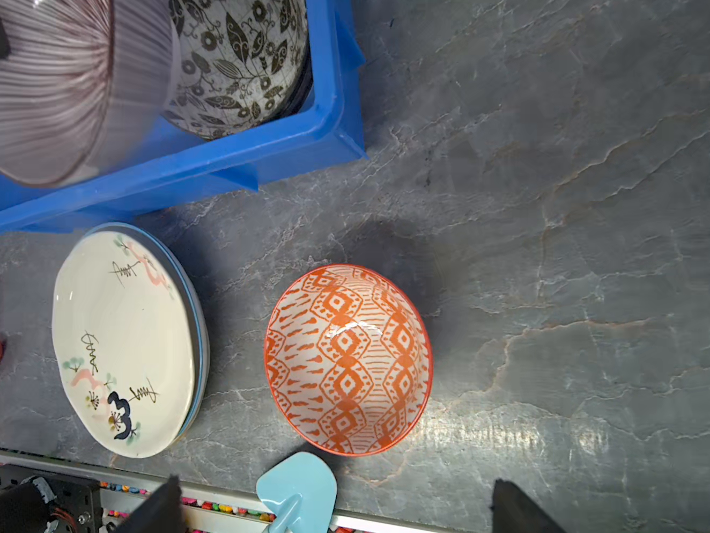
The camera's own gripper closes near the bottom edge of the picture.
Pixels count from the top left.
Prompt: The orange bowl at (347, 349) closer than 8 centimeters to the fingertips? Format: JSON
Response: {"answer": false}

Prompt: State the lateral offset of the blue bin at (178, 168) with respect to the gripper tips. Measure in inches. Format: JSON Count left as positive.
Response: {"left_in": 3.8}

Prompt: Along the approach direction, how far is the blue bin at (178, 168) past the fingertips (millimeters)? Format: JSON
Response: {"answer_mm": 177}

